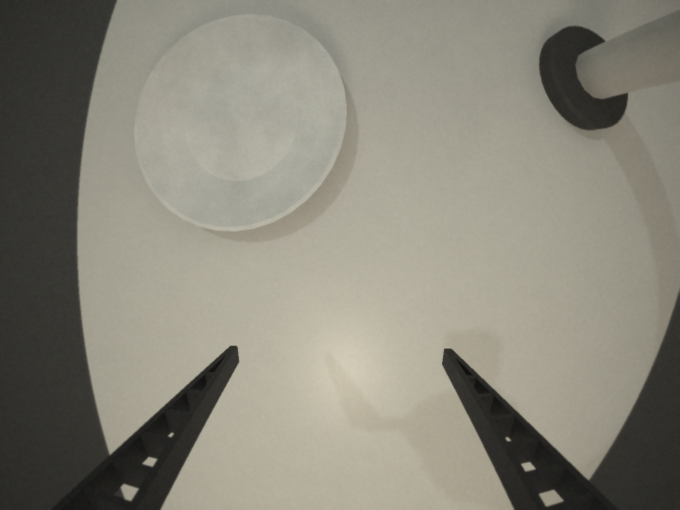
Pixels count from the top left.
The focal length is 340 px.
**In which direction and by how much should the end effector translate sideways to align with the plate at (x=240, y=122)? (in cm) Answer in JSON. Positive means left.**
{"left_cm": 7.2}

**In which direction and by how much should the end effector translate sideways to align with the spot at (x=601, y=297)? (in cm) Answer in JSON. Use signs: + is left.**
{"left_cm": -24.2}

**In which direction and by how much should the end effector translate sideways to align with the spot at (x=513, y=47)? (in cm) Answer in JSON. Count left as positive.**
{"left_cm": -13.6}

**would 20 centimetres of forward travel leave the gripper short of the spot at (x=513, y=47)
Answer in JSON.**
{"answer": false}

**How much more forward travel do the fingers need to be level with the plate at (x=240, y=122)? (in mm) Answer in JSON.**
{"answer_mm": 104}

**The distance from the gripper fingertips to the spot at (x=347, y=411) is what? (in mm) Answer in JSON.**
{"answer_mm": 157}

